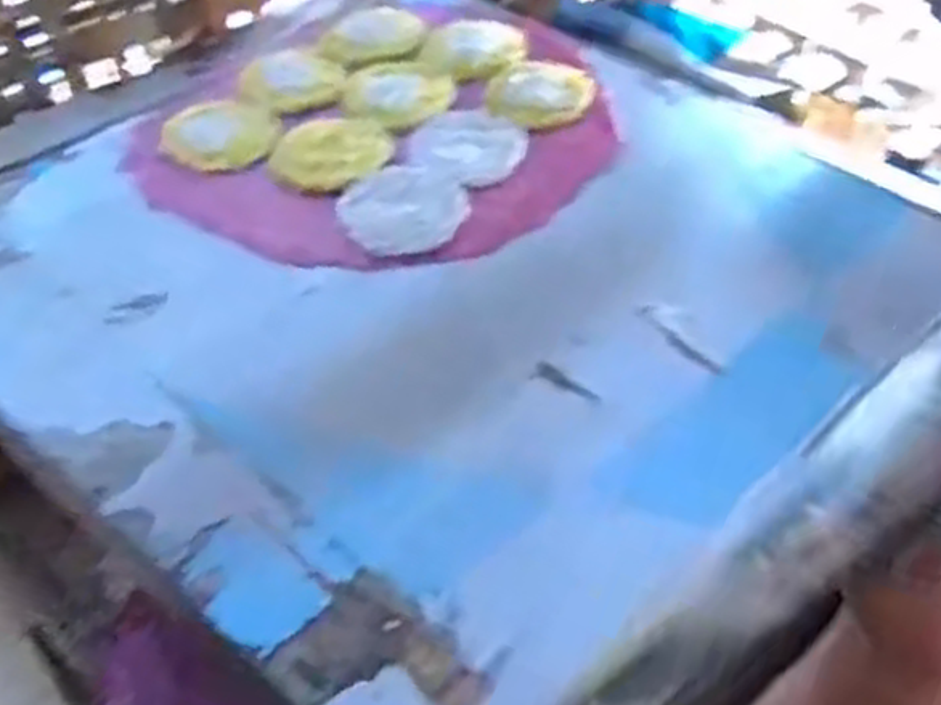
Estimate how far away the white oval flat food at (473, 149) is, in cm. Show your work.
Endpoints: (420, 126), (516, 168)
True size ≈ 7.4 cm
Apparent size = √((516 - 420)² + (168 - 126)²) = 105 px
Focal length ≈ 1120 px
Depth = focal length × true size / apparent size = 1120 × 7.4 / 105 = 78.9 cm
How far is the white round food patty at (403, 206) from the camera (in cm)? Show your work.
Endpoints: (335, 210), (470, 210)
True size ≈ 9.0 cm
Apparent size = 470 - 335 = 135 px
Depth = focal length × true size / apparent size = 1120 × 9.0 / 135 = 74.7 cm
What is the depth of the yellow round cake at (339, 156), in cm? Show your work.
Endpoints: (270, 156), (393, 156)
True size ≈ 8.6 cm
Apparent size = 393 - 270 = 123 px
Depth = focal length × true size / apparent size = 1120 × 8.6 / 123 = 78.3 cm
